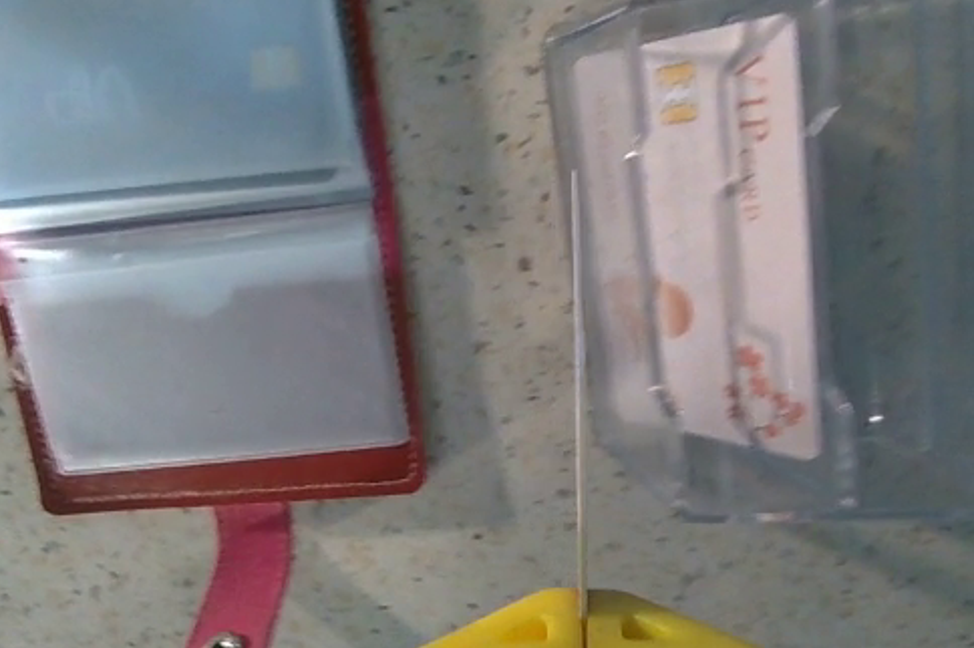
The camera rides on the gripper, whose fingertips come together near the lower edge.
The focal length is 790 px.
**How do I reposition the tool tip sideways and up or down so it's aimed at the pale pinkish-white card @ column 733, row 230? Reply in plain English.**
Jog 0.030m right and 0.022m up.

**Robot, how far forward along the approach axis is the pale pinkish-white card @ column 733, row 230 from your fingertips? Reply in plain English.**
The pale pinkish-white card @ column 733, row 230 is 0.083m ahead.

